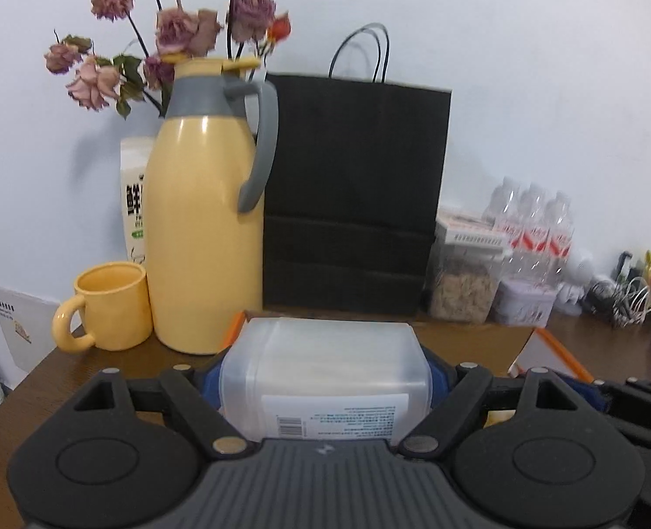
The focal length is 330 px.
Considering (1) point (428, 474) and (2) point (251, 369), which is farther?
(2) point (251, 369)

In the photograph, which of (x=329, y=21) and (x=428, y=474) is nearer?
(x=428, y=474)

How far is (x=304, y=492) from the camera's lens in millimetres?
45

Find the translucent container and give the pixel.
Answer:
[324, 358]

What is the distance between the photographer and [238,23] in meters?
0.288

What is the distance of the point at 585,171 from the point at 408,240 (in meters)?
0.452

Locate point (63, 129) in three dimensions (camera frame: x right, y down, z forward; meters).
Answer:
(-0.574, -0.299, 0.493)

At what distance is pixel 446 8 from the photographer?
1.341 ft

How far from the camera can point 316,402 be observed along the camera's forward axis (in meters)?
0.092

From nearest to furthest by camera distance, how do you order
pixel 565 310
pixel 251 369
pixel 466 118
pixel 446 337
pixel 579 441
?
pixel 579 441 → pixel 251 369 → pixel 446 337 → pixel 466 118 → pixel 565 310

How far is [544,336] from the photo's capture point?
29.6cm

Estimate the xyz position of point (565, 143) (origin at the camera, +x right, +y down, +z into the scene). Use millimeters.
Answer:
(467, -239, 477)

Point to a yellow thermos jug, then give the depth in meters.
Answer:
(204, 223), 0.294 meters

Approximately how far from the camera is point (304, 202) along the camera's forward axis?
0.436 m

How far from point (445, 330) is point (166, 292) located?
0.292 metres

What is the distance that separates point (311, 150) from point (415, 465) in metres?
0.411

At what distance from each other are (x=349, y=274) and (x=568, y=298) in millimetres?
472

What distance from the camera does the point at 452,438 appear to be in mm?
60

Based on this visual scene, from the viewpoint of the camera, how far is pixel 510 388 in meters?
0.084
